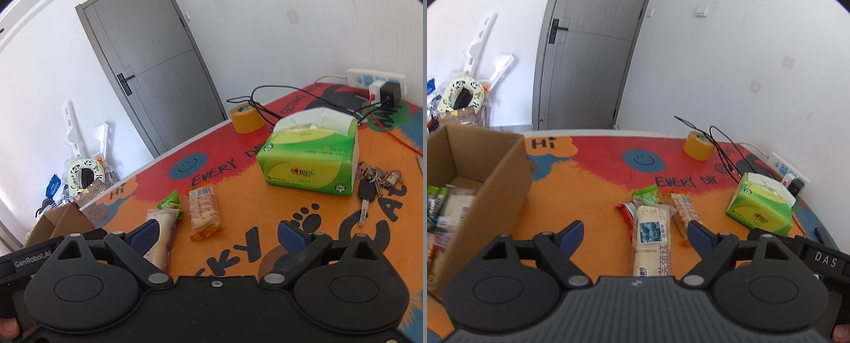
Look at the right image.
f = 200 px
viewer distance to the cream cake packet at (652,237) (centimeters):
22.0
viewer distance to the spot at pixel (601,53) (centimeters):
153.0
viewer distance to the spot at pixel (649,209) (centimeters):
24.9
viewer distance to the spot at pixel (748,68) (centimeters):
68.2
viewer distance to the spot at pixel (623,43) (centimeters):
153.4
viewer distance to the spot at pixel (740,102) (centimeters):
76.4
